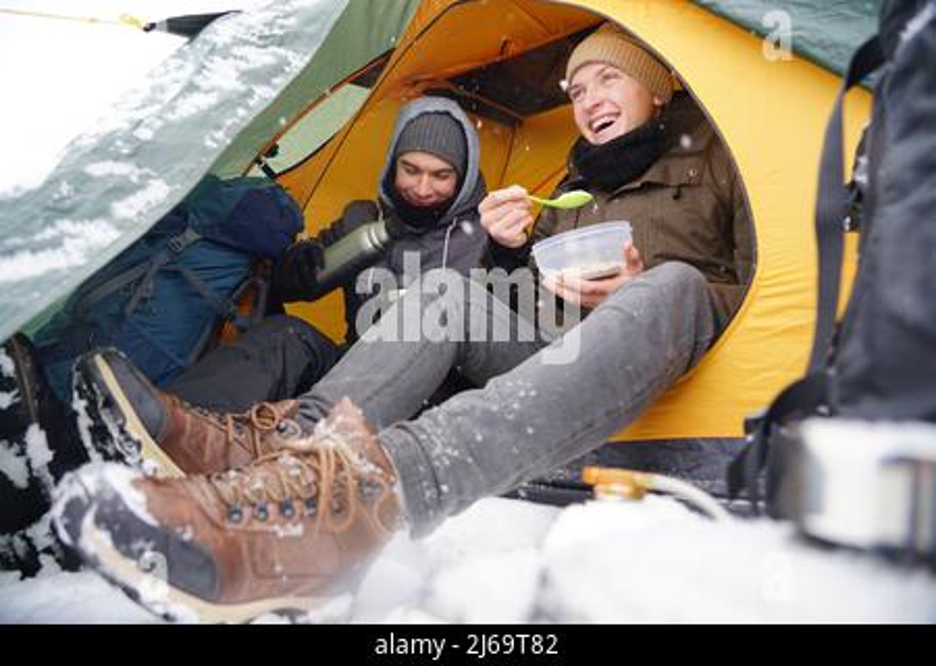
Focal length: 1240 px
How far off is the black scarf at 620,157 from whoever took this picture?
Approx. 2.03 m
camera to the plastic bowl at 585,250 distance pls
Approx. 1.79 m
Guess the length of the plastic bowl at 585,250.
Approx. 0.14 m
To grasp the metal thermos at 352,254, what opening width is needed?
Approx. 0.07 m
